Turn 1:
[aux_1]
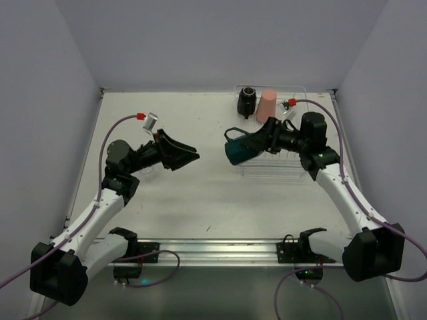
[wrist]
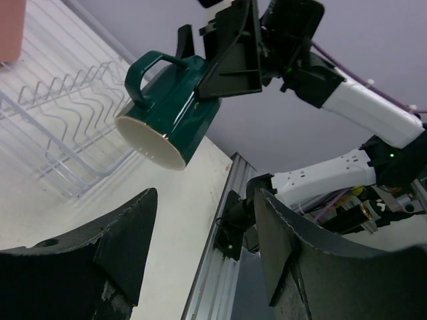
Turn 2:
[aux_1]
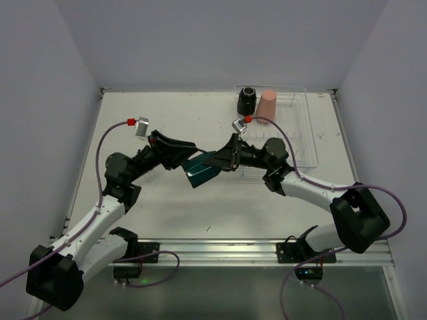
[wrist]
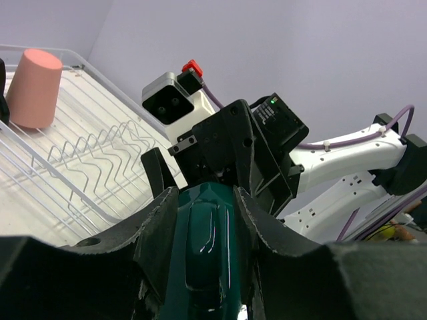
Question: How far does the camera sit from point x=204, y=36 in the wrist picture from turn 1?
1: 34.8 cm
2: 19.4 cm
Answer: 1

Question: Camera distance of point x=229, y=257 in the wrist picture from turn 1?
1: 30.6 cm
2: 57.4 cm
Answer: 2

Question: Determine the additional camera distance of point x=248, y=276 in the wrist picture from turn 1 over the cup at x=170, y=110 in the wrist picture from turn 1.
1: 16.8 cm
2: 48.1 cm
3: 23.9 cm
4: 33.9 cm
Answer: 4

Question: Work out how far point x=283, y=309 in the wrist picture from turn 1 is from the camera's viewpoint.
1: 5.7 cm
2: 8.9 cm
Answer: 2

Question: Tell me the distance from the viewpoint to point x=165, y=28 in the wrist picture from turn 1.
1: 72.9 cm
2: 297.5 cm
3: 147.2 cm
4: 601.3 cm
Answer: 1

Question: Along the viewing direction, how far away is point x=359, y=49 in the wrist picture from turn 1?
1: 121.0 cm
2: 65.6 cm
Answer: 2

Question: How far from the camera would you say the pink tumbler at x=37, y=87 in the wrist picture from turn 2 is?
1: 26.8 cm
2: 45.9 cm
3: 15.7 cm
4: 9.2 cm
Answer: 2

